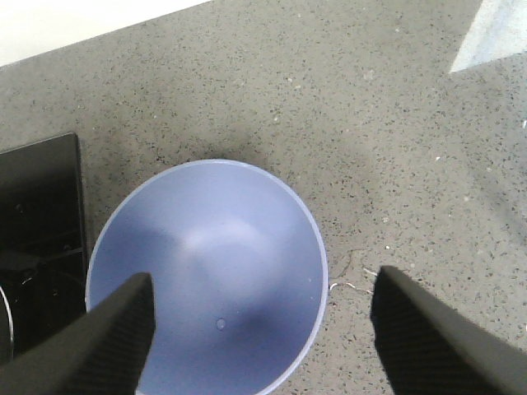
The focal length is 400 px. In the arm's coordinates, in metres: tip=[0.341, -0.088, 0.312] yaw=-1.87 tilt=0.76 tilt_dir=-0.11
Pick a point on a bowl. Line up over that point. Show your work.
Bowl: at (207, 276)
Going straight down, the gripper lands at: (309, 325)
Error right in the image ≈ -0.080 m
Error up in the image ≈ 0.042 m
Image right, in the arm's axes = (cos(yaw), sin(yaw)) = (cos(-1.87), sin(-1.87)) = (-0.295, -0.956)
Image up, in the arm's axes = (-sin(yaw), cos(yaw)) = (0.956, -0.295)
Move = error right × image right + error up × image up = -0.080 × (-0.295, -0.956) + 0.042 × (0.956, -0.295) = (0.064, 0.064) m
New position = tip + move = (0.341, -0.088) + (0.064, 0.064) = (0.405, -0.024) m
Length of the move = √(0.064² + 0.064²) = 0.091 m
Lined up already (within 0.02 m)? 0.091 ≥ 0.02, so no
